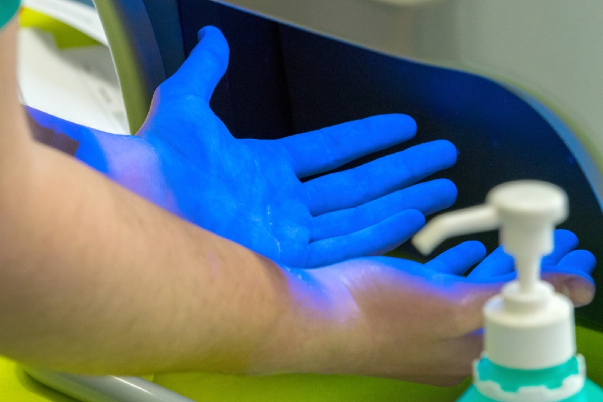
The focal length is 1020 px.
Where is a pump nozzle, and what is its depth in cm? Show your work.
Pixel: (526, 298)
Edge pixels: (499, 186), (539, 368)
Apparent span = sqrt((539 - 499)**2 + (368 - 186)**2) = 186 px
Physical span ~ 7.5 cm
Depth = focal length * physical span / apparent span = 1020 * 7.5 / 186 = 41.1 cm
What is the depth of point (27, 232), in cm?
46.5
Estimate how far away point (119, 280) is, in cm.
49.6
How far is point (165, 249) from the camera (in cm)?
52.1
